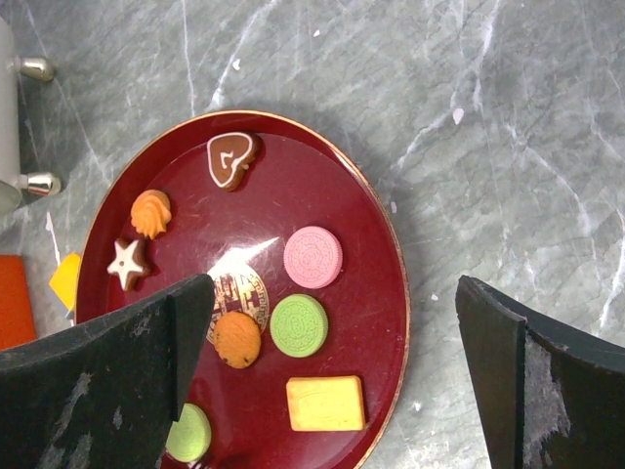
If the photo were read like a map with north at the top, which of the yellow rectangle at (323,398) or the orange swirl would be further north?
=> the orange swirl
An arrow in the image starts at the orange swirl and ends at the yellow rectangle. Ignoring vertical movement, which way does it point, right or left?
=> right
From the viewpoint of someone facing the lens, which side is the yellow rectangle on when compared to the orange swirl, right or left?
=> left
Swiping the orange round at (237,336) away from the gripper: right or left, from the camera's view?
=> left
